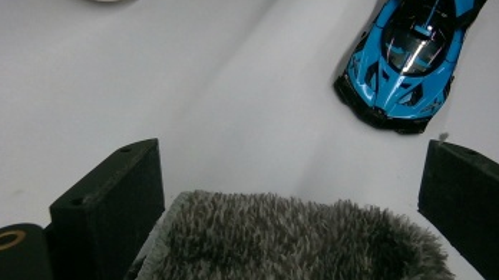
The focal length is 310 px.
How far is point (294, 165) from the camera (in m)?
0.19
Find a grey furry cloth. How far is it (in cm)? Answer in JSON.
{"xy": [258, 250], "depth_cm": 12.6}
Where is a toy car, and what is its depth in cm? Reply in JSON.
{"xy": [393, 82], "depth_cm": 20.1}
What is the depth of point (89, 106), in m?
0.20
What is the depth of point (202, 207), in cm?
13.1
